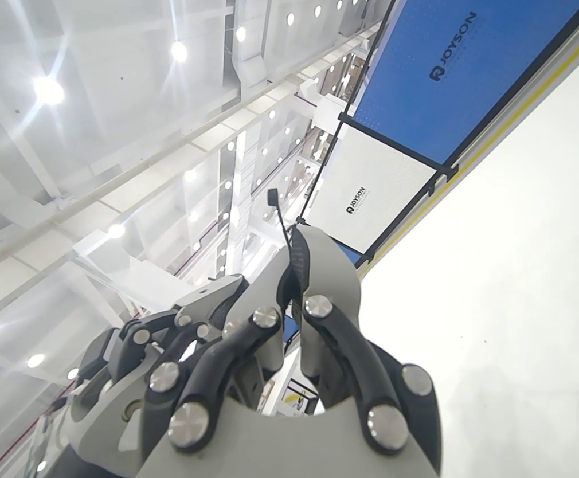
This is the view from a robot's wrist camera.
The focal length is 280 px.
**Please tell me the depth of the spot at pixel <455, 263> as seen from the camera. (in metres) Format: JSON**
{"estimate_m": 0.306}

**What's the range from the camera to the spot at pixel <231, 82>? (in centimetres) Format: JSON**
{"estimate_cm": 825.2}

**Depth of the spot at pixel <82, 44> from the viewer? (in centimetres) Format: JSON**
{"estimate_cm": 515.1}

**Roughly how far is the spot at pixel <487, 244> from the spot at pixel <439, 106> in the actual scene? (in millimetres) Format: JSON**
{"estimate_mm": 2262}

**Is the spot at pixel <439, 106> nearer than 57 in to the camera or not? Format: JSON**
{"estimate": false}

